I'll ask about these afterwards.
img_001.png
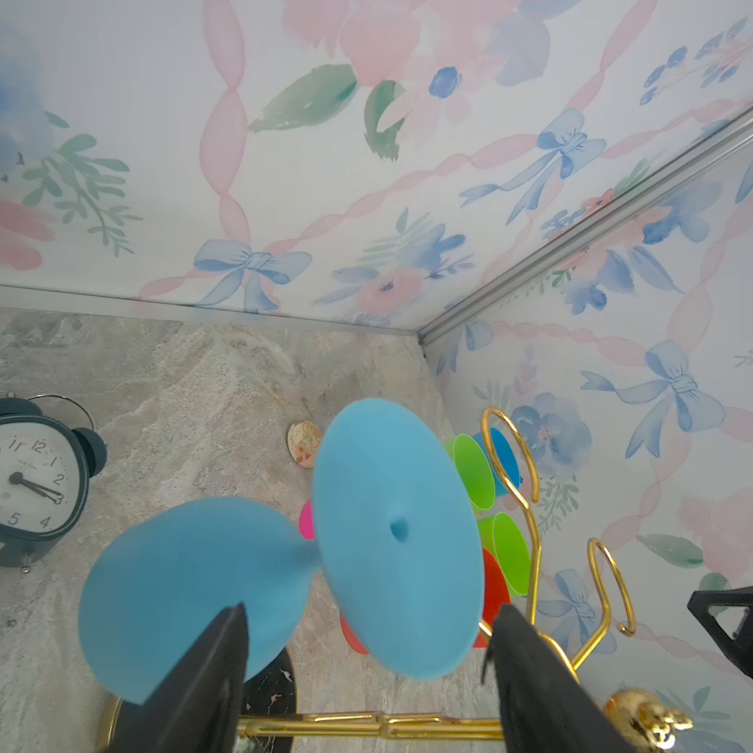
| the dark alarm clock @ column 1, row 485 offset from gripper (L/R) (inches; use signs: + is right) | -8.8 |
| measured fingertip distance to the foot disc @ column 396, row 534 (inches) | 1.4 |
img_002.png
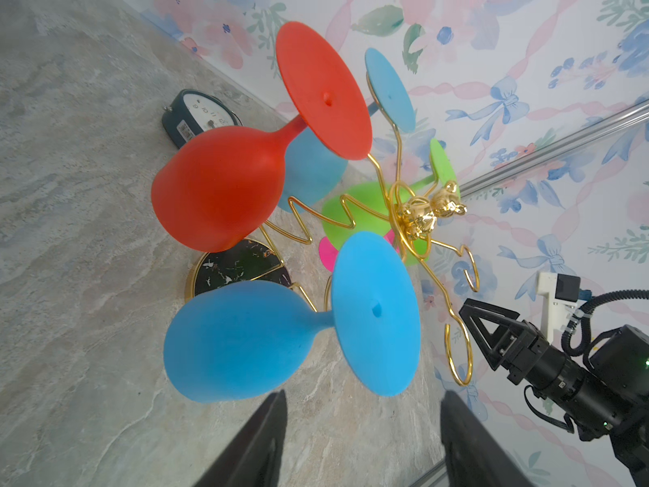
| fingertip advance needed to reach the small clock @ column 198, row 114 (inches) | 13.9 |
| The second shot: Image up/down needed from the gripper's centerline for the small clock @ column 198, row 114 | up |
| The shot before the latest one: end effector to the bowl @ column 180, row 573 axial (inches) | 2.3 |
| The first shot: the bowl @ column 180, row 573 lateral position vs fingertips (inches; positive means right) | -2.9 |
